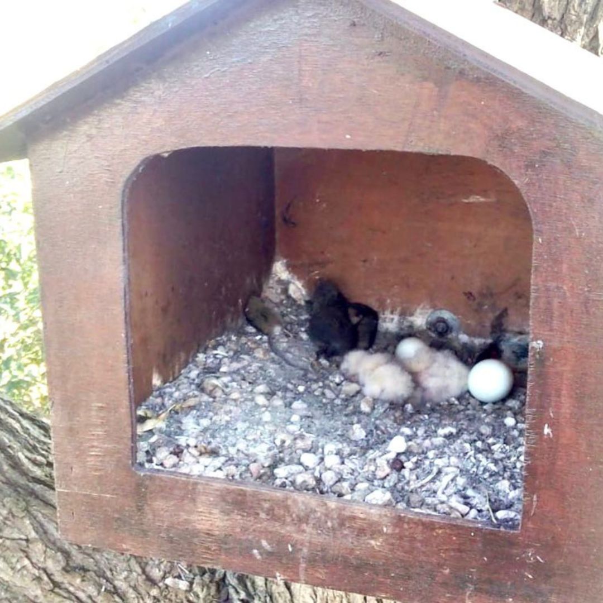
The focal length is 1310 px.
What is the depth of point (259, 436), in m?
0.944
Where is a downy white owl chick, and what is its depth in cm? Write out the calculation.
Location: (432, 369)
Endpoints: (398, 344), (462, 392)
Span in pixels = sqrt((462 - 398)^2 + (392 - 344)^2) = 80 px
Actual span: about 6.5 cm
Distance = focal length * actual span / span in pixels = 1310 * 6.5 / 80 = 106.4 cm
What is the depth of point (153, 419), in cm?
94.6
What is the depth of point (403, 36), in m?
0.755
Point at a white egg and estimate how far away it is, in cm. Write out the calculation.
Location: (490, 381)
Endpoints: (469, 389), (512, 372)
Span in pixels = sqrt((512 - 469)^2 + (389 - 372)^2) = 46 px
Actual span: about 3.6 cm
Distance = focal length * actual span / span in pixels = 1310 * 3.6 / 46 = 102.5 cm
